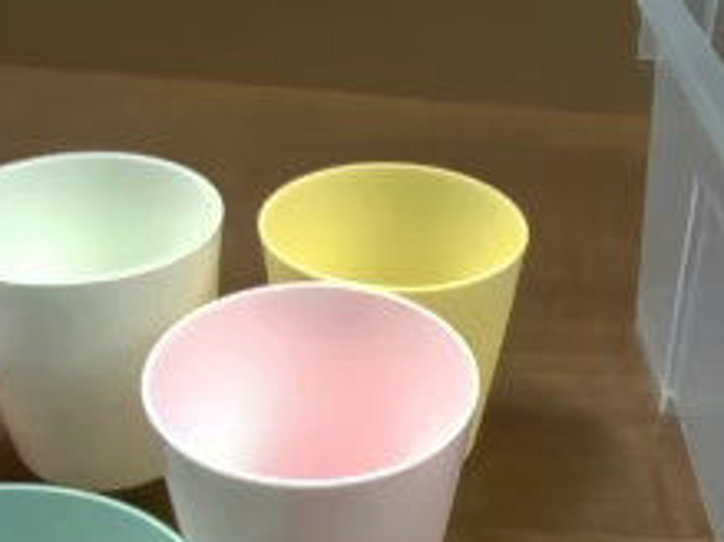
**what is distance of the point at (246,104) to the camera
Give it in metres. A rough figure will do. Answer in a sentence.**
From the viewpoint of this photo, the point at (246,104) is 0.59 metres away.

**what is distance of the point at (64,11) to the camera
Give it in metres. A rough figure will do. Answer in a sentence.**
From the viewpoint of this photo, the point at (64,11) is 0.61 metres away.

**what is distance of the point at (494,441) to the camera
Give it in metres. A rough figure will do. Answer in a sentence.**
From the viewpoint of this photo, the point at (494,441) is 0.36 metres away.

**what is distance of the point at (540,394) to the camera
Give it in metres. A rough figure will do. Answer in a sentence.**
From the viewpoint of this photo, the point at (540,394) is 0.38 metres away.

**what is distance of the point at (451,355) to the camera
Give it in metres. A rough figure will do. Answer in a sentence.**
From the viewpoint of this photo, the point at (451,355) is 0.27 metres away.

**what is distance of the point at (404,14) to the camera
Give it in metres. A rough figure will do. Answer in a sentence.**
From the viewpoint of this photo, the point at (404,14) is 0.59 metres away.

